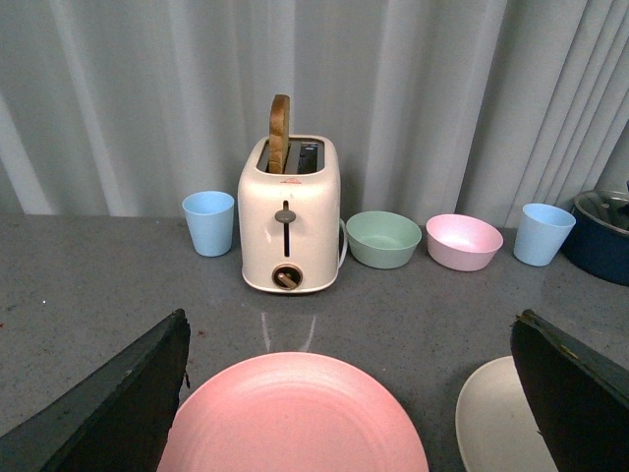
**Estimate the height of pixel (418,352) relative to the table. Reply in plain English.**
Its height is 0.0 cm.

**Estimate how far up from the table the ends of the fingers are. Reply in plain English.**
The tips are 28.1 cm up.

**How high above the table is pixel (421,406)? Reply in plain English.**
It's 0.0 cm up.

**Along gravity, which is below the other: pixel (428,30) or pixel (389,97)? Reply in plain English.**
Pixel (389,97) is lower.

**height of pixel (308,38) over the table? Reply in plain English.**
It's 31.0 cm up.

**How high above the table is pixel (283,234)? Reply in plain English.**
Its height is 11.0 cm.

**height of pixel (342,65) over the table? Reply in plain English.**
Its height is 27.2 cm.

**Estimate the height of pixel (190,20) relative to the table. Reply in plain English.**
It's 32.9 cm up.

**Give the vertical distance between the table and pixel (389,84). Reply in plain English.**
Its height is 25.0 cm.

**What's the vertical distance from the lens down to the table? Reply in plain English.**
The camera is at 35.1 cm.

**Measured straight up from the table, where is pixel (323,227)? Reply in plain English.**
Its height is 11.6 cm.

